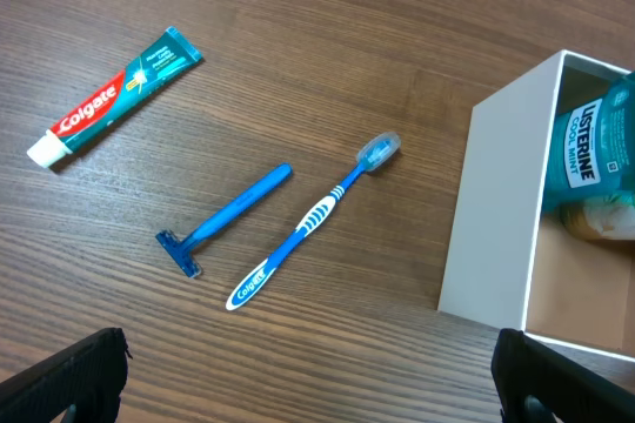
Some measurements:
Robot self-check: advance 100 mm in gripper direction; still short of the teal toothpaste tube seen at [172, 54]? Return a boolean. True
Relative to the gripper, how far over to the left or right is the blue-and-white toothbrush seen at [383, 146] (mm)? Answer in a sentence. The TCP must translate sideways to align with the blue-and-white toothbrush, by 57 mm right.
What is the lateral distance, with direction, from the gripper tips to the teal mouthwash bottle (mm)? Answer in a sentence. Compared with the fingertips, the teal mouthwash bottle sits off to the side by 170 mm right.
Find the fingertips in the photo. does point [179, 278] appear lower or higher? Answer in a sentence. In the photo, point [179, 278] appears higher than the fingertips.
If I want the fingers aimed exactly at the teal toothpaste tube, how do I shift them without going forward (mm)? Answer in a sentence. The alignment correction needed for the teal toothpaste tube in the gripper's frame is 109 mm left and 53 mm up.
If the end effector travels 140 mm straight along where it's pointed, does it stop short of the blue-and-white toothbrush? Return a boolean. True
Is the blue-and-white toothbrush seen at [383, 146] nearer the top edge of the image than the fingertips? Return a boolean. True.
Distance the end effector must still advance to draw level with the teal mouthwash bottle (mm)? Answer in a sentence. For the fingertips to be even with the teal mouthwash bottle, the arm must advance 133 mm.
